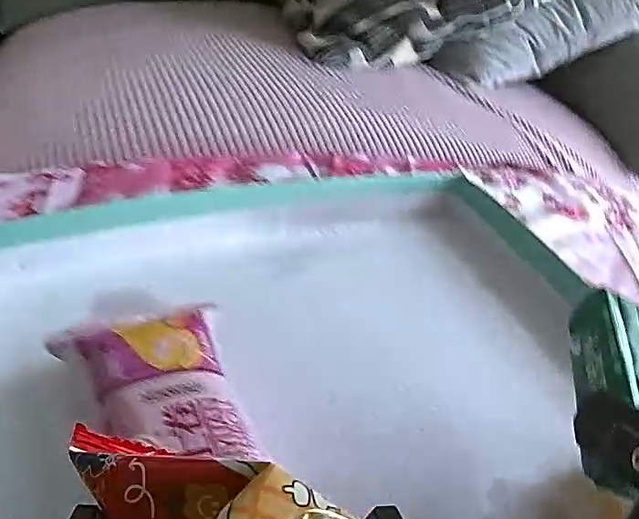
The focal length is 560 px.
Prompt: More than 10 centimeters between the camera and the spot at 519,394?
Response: Yep.

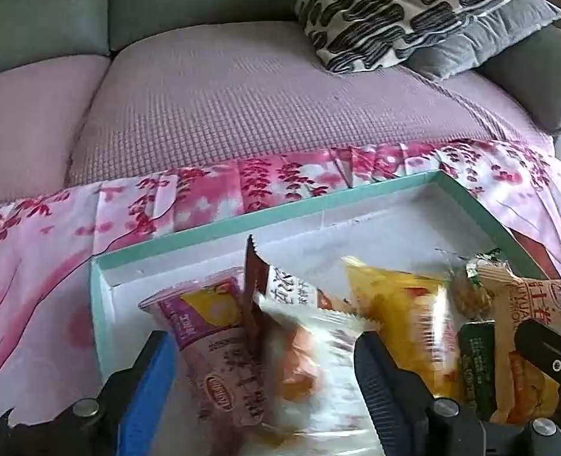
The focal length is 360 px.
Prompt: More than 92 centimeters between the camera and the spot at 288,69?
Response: Nope.

